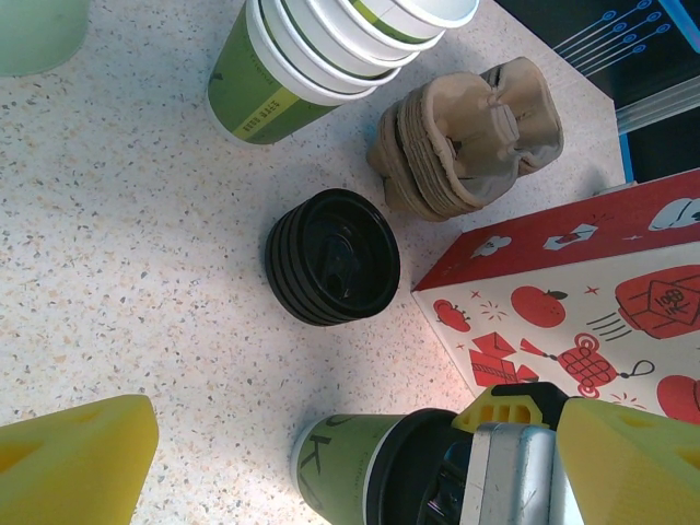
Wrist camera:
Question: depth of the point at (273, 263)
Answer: about 28.1 cm

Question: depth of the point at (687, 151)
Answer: about 77.3 cm

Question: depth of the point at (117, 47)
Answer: about 27.1 cm

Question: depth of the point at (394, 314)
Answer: about 37.6 cm

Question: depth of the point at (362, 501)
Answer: about 20.8 cm

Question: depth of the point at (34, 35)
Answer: about 21.5 cm

